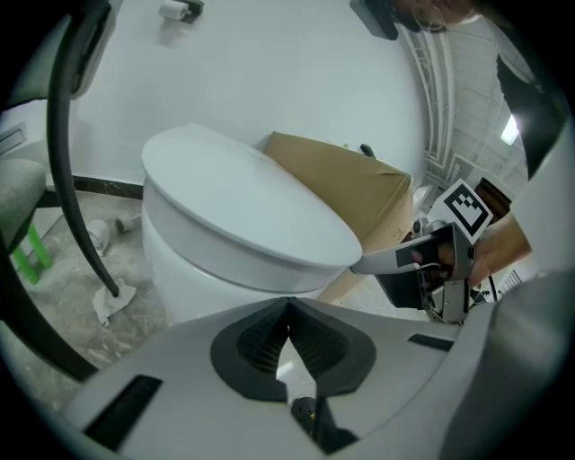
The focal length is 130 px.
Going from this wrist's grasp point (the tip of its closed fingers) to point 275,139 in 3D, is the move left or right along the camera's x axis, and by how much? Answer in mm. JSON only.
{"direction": "left", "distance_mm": 65}

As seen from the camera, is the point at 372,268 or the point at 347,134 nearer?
the point at 372,268

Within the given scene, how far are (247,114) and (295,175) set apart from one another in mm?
517

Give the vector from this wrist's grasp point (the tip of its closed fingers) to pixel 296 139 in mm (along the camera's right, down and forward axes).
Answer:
(44, -470, 439)

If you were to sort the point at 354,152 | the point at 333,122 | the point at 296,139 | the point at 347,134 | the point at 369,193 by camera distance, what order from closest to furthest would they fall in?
the point at 369,193, the point at 354,152, the point at 296,139, the point at 333,122, the point at 347,134

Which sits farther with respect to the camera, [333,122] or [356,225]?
[333,122]

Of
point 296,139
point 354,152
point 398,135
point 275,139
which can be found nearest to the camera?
point 354,152

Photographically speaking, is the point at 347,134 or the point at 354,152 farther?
the point at 347,134

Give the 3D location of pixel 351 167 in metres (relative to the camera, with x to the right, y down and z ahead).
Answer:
(0.189, -0.182, 0.344)

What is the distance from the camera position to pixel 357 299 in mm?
946

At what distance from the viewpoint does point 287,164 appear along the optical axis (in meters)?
0.555

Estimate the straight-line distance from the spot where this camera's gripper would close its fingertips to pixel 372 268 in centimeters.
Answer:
10.3

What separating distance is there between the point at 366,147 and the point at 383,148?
0.474m

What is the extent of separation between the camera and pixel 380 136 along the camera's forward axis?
3.731 feet

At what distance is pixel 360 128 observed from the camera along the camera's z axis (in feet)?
3.215

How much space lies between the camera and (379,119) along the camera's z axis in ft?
3.213

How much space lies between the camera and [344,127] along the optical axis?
3.011 feet

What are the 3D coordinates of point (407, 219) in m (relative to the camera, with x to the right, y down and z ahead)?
(0.407, -0.039, 0.363)

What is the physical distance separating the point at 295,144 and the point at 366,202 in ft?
1.417

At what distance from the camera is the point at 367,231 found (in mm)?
310

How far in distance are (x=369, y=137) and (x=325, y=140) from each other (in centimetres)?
60.9

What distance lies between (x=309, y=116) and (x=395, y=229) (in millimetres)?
899

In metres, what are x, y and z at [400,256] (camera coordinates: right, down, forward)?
(0.126, 0.028, 0.122)

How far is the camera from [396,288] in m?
0.145

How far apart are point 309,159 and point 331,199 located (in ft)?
0.664

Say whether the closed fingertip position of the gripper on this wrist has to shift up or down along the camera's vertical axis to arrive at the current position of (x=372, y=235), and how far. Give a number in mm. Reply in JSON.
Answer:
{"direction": "up", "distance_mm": 42}

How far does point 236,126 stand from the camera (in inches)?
24.80
